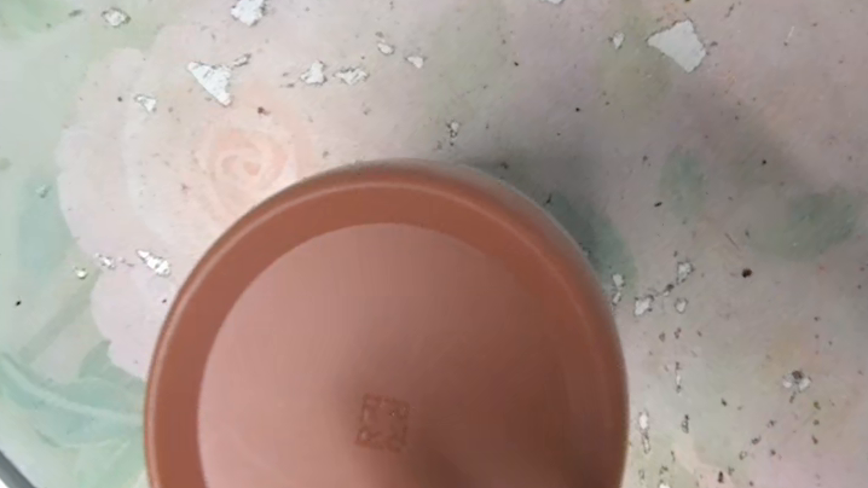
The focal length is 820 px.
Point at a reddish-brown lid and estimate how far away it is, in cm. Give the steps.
Position in the image: (388, 370)
Edge pixels: (145, 423), (625, 423)
Span in the image = 625 - 145 = 480 px
Real span ~ 7.8 cm
Depth = focal length * real span / span in the image = 820 * 7.8 / 480 = 13.3 cm
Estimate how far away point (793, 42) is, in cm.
24.7
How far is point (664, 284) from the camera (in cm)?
24.6
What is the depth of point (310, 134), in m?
0.249
